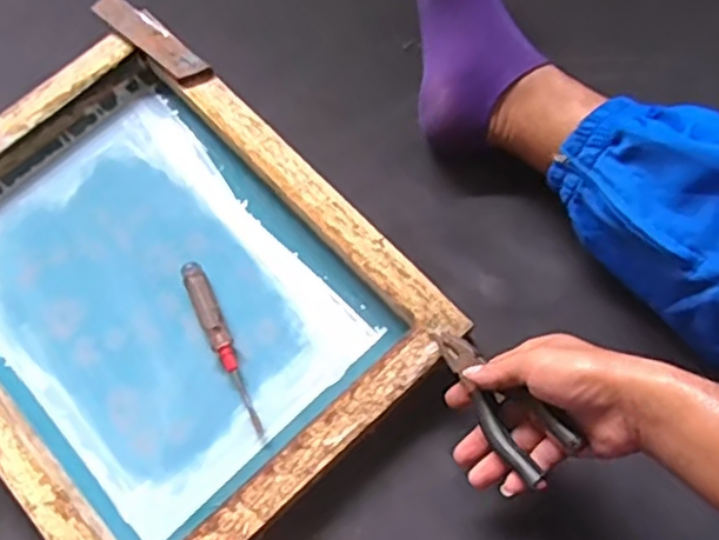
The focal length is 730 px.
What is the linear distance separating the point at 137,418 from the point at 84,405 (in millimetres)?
50

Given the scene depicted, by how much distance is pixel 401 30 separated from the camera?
76.3 cm

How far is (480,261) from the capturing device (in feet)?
2.22

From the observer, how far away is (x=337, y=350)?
65.7 cm

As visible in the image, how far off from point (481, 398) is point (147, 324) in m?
0.32

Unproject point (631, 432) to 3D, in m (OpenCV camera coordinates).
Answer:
(0.179, 0.107, 0.488)

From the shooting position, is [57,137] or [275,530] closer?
[275,530]

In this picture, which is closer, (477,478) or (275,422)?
(477,478)

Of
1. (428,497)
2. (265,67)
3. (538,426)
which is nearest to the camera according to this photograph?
(538,426)

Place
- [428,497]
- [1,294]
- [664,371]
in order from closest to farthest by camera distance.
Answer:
[664,371] < [428,497] < [1,294]

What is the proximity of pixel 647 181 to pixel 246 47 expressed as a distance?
444 mm

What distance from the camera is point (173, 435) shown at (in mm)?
646

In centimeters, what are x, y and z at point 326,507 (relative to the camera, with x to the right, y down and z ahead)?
(-2.7, 19.6, 60.5)

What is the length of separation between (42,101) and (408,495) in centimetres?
51.5

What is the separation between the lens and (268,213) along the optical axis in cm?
70.7

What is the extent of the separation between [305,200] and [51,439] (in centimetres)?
30.9

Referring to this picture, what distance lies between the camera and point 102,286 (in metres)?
0.69

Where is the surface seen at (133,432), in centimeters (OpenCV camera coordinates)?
(-20.1, 14.4, 64.8)

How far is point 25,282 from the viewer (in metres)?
0.69

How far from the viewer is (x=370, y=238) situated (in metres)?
0.66

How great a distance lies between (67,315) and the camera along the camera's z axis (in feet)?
2.23

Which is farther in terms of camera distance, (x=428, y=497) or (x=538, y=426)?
(x=428, y=497)

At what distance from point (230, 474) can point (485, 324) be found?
25.7 centimetres
